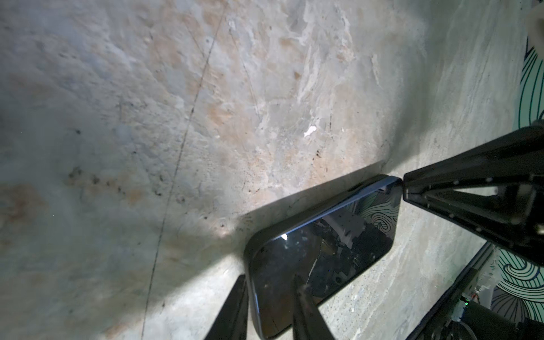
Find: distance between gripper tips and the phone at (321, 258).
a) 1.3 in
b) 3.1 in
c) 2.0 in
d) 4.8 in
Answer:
c) 2.0 in
